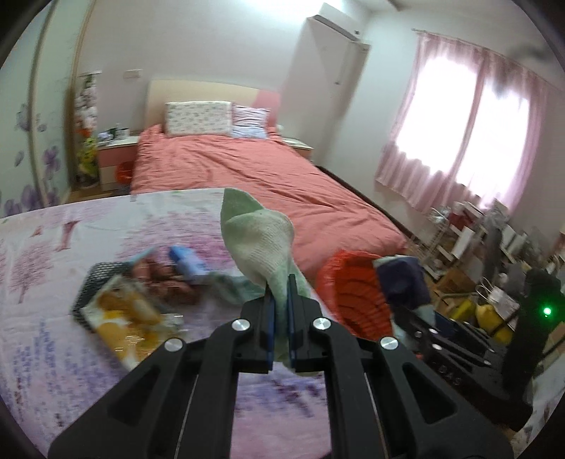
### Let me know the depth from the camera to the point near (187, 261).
27.3 centimeters

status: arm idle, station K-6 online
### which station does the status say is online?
Station K-6 is online.

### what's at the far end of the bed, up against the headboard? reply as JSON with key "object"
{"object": "pillows"}

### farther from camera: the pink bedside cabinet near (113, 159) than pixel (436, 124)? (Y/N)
N

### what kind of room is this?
a bedroom

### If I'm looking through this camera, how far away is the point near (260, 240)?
12.5 centimeters

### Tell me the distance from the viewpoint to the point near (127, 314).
19.5 centimeters

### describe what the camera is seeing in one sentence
A black gripper holds a pale green cloth over a patterned bedspread with a few crumpled items on it, with a red container to the right and pillows at the far end.

